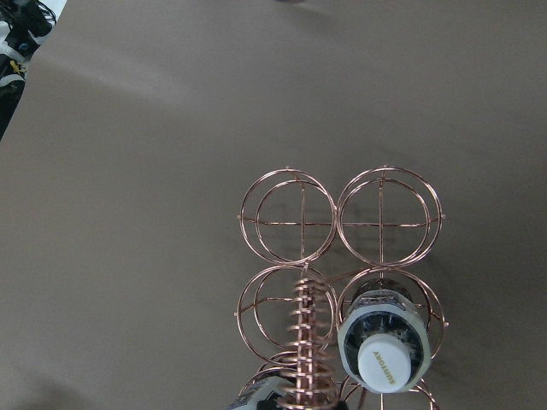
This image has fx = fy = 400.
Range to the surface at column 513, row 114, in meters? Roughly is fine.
0.49 m

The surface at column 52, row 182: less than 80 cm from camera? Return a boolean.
True

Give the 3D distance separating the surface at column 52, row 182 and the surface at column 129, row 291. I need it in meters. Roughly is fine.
0.21 m

